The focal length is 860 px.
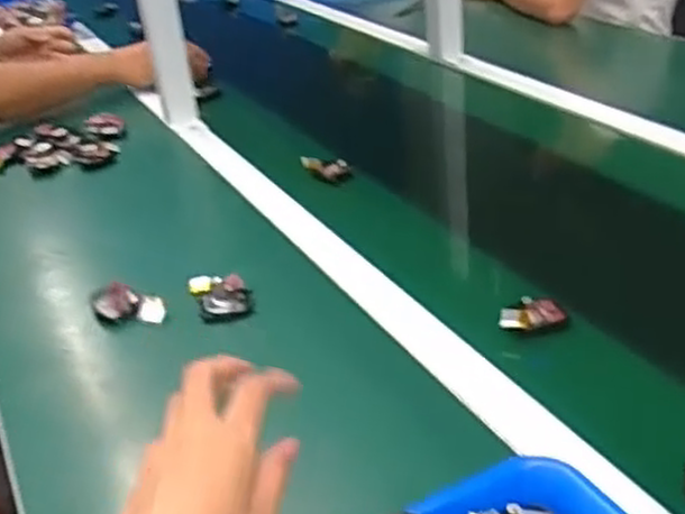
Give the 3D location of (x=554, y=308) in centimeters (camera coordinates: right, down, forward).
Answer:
(17.2, 4.2, 69.9)

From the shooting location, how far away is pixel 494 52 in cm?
164.3

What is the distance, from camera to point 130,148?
115.6 cm

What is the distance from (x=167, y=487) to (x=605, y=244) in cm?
147.4

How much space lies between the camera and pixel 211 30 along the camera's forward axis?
66.28 inches

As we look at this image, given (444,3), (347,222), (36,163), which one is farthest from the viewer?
(444,3)

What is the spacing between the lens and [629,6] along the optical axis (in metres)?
1.67

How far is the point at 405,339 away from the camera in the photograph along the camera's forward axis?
69.3 cm

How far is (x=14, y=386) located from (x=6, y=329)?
7.8cm

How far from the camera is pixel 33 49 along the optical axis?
151.0cm

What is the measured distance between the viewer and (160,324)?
76.2cm

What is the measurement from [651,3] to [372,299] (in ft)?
3.98

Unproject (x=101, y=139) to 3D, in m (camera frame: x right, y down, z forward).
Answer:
(-0.325, -0.158, 1.169)

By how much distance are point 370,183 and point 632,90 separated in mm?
789

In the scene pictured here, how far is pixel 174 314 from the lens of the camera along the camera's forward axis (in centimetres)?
76.4

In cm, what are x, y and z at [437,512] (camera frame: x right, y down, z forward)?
(5.4, 14.7, 49.4)

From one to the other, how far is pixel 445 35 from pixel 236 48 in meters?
0.41

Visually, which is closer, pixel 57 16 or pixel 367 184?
pixel 367 184

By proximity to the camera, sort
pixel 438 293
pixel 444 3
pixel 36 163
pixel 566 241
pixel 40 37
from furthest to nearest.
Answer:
pixel 566 241 > pixel 40 37 > pixel 444 3 > pixel 36 163 > pixel 438 293

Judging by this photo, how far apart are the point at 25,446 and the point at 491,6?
1155 mm

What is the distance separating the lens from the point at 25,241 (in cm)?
109.5

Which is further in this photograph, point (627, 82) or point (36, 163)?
point (627, 82)

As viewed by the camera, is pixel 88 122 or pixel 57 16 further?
pixel 57 16
